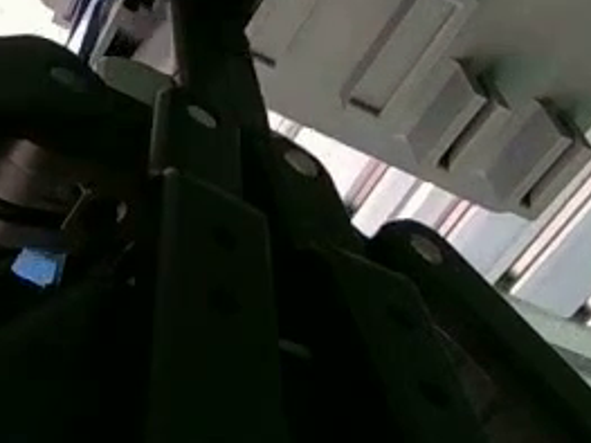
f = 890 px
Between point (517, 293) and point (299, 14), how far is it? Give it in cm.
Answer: 17.0 centimeters
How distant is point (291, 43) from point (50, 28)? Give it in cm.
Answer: 8.8 centimeters
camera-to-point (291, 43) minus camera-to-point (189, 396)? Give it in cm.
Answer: 24.2 centimeters
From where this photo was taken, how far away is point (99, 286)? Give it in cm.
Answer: 9.0 centimeters
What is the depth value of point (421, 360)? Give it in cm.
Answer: 9.5 centimeters
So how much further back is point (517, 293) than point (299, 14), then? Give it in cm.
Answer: 10.3 centimeters
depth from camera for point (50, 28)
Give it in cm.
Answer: 31.4 centimeters
